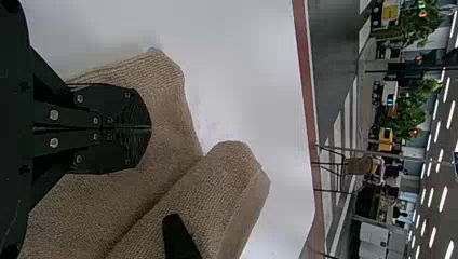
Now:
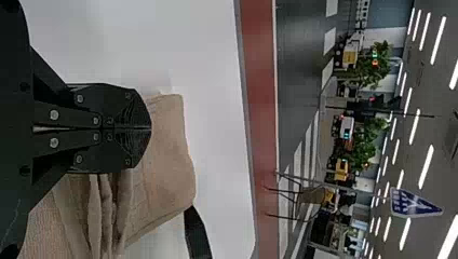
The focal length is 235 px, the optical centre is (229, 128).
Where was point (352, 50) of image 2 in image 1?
[393, 4]
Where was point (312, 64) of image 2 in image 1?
[346, 26]
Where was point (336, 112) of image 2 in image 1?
[377, 77]
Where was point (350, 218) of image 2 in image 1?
[398, 190]
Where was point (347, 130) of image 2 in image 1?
[390, 95]
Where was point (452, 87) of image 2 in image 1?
out of view
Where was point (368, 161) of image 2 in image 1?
[417, 128]
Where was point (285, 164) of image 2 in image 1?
[325, 135]
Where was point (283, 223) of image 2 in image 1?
[326, 197]
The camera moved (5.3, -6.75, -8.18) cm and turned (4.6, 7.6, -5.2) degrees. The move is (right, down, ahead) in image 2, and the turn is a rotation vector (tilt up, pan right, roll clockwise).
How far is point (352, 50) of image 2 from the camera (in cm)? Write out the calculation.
Same point in image 1: (393, 4)
Lens distortion: small
Without the rotation = (393, 4) rotated by (-4.6, -7.6, 5.2) degrees = (354, 48)
Parallax in x = 354 - 352 = 2 px, too small to triangulate
Estimated depth ≈ 798.4 cm
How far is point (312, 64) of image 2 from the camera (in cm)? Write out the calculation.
Same point in image 1: (346, 26)
Lens distortion: small
Without the rotation = (346, 26) rotated by (-4.6, -7.6, 5.2) degrees = (314, 61)
Parallax in y = 61 - 64 = -3 px, too small to triangulate
Estimated depth ≈ 515.2 cm
